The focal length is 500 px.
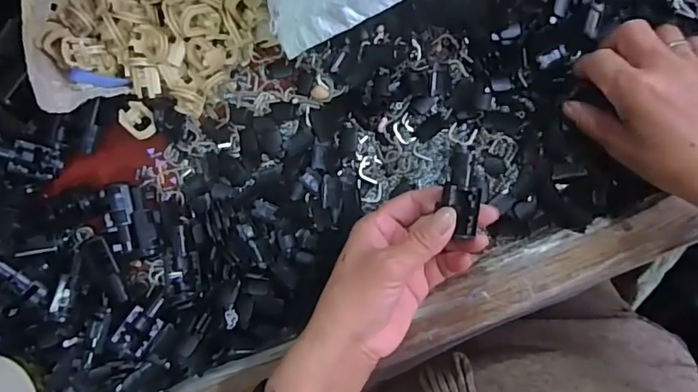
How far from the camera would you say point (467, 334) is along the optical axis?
0.363 m

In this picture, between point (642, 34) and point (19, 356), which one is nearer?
point (642, 34)

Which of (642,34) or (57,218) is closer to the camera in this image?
(642,34)

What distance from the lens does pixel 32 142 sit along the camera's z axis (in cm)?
37.2

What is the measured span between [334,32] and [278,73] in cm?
9.2

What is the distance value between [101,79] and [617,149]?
357 millimetres

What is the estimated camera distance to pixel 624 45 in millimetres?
314

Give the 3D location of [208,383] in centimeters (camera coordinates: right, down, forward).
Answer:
(-10.7, 14.3, 37.8)

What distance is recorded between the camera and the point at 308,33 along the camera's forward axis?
0.308 meters

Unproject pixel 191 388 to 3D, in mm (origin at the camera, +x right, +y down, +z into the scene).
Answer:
(-120, 147, 378)

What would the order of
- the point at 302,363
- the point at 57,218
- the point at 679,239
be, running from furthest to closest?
1. the point at 57,218
2. the point at 679,239
3. the point at 302,363

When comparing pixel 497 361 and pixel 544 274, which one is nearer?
pixel 544 274

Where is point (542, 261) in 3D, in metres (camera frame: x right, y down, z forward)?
(0.140, 0.047, 0.359)

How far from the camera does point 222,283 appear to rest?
375 mm

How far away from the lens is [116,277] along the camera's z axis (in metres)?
0.374

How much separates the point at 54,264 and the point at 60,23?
17.6cm

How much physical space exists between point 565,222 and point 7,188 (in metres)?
0.416

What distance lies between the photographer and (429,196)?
0.325 meters

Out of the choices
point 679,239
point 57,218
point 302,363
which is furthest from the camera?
point 57,218

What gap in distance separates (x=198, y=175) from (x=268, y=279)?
96 mm

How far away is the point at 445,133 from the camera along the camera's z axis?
0.370m

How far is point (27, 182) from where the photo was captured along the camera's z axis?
1.259 ft

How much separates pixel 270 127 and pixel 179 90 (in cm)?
7.1
